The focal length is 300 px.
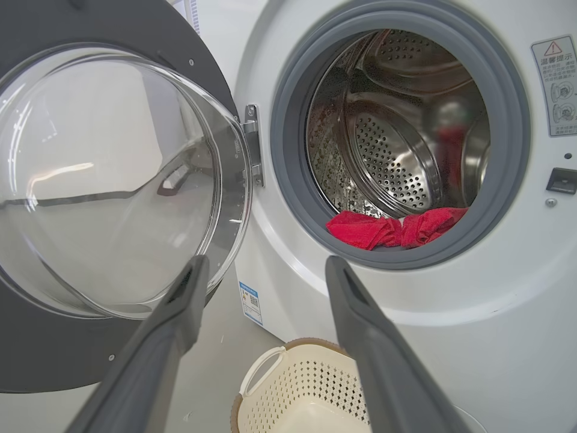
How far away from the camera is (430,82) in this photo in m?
0.604

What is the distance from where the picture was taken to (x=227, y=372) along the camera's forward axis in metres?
0.616

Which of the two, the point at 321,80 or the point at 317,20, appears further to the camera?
the point at 321,80

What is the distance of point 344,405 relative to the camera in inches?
20.23

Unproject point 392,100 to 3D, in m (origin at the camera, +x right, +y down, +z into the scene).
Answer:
(0.227, -0.255, 0.667)

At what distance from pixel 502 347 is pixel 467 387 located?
3.47 inches

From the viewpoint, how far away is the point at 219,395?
569 millimetres

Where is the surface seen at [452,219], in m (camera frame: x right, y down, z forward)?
(0.203, 0.004, 0.385)

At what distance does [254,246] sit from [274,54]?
13.56 inches

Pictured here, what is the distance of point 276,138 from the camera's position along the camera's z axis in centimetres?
46.9

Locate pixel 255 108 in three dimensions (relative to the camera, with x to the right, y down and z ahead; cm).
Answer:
(-5.5, -17.4, 46.8)

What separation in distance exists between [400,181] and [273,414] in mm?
568

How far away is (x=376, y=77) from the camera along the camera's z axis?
647 millimetres

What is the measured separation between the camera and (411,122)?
676mm

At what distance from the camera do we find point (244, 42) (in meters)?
0.415

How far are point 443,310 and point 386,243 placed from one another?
0.115m

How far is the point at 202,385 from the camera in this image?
23.28 inches

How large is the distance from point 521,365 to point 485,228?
0.534 feet

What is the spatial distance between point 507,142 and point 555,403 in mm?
289

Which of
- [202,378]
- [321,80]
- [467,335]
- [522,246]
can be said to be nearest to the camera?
[522,246]

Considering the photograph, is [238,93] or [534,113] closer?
[534,113]

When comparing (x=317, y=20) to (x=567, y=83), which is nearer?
(x=567, y=83)

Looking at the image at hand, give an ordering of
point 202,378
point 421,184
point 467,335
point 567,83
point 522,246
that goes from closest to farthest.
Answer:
1. point 567,83
2. point 522,246
3. point 467,335
4. point 202,378
5. point 421,184
